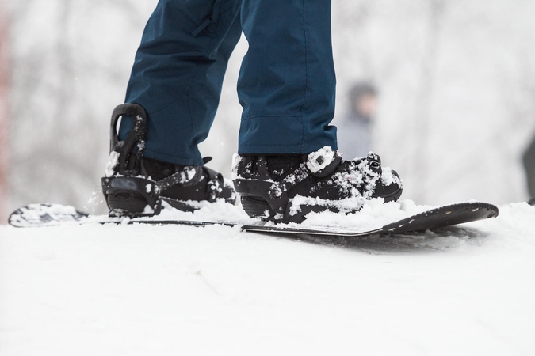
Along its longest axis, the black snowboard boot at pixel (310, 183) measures 0.32m.
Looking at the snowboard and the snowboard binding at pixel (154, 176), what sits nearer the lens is the snowboard.
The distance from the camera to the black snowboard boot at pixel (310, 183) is 1.08m.
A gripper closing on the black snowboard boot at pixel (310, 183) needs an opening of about 0.11m.
